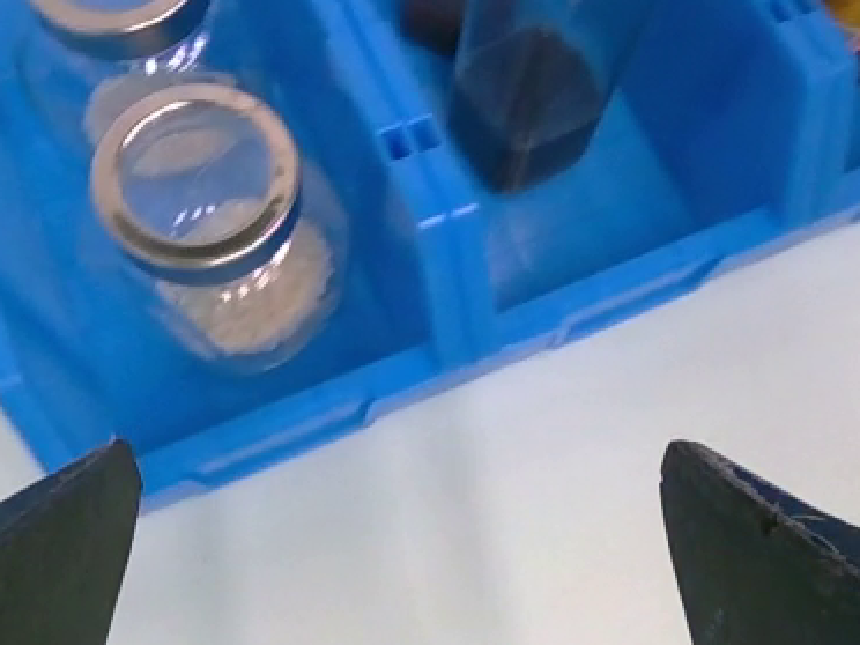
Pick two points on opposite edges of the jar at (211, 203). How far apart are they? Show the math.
True size ≈ 10.7 cm
Endpoints: (143, 101), (304, 343)
Apparent size = √((304 - 143)² + (343 - 101)²) = 291 px
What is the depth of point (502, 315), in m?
0.34
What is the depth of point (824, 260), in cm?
42.1
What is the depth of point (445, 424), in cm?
38.5
